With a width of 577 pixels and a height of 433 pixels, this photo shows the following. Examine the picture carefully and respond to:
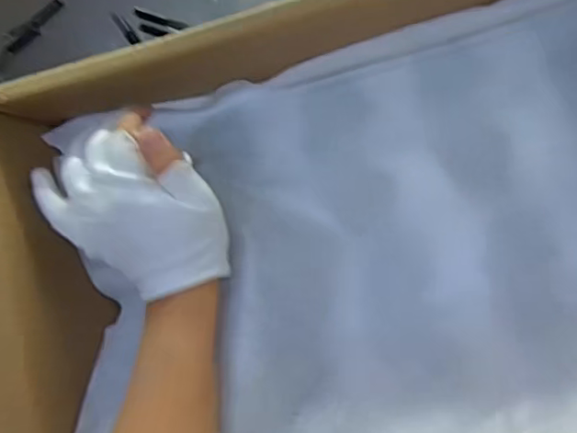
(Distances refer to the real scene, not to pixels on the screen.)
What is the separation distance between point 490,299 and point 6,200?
13.93 inches

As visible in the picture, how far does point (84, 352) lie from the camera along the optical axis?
0.46 m

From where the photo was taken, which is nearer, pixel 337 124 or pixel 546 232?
pixel 546 232

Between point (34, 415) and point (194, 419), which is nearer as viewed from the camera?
point (194, 419)

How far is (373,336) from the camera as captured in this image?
1.368 feet

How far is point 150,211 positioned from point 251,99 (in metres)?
0.14

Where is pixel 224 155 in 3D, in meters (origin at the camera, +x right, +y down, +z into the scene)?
(-0.048, -0.051, 0.464)

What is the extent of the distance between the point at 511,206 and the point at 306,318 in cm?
17.8

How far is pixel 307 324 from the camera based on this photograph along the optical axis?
423 mm

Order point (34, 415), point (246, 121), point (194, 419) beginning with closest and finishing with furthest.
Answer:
point (194, 419)
point (34, 415)
point (246, 121)

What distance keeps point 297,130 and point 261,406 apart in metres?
0.20

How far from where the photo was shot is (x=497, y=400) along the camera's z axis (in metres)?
0.38

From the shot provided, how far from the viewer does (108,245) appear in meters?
0.40

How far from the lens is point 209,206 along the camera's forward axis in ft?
1.29

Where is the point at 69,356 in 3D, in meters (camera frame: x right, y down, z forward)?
(-0.150, 0.097, 0.447)

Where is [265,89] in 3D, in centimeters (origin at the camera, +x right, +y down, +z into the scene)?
(-1.7, -10.7, 46.8)

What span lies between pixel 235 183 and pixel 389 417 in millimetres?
208

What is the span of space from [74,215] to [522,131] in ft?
1.08

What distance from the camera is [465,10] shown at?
40.9cm

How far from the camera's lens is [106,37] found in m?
0.47

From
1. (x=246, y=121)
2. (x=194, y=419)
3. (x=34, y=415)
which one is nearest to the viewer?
(x=194, y=419)

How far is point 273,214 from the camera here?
0.44 metres
